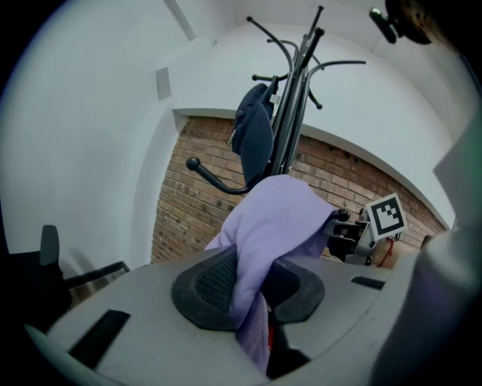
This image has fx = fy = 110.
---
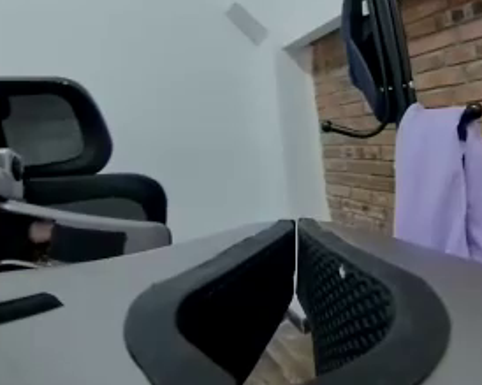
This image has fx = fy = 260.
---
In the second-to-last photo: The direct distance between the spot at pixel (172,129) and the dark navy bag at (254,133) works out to 82.1 cm.
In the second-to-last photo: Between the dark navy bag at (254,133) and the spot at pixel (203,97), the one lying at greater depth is the spot at pixel (203,97).
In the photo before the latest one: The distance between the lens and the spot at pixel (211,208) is 65.9 cm.
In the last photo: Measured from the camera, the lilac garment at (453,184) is 26.0 cm away.
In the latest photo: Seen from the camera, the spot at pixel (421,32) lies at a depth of 57.9 cm.
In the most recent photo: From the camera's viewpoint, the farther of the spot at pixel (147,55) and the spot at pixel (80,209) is the spot at pixel (147,55).
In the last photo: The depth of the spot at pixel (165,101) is 106.9 cm.
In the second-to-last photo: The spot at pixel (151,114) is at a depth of 56.8 cm.
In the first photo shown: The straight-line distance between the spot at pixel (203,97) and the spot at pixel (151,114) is 39.9 cm.
